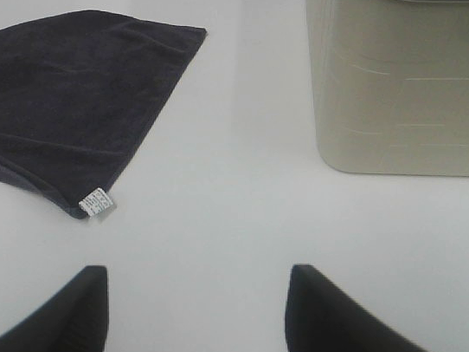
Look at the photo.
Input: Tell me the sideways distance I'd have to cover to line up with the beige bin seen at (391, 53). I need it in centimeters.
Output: Maybe 13.2 cm right.
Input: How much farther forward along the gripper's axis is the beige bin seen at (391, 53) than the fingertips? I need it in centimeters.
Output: 19.4 cm.
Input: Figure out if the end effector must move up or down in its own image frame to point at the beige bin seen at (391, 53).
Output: Up, in its own frame.
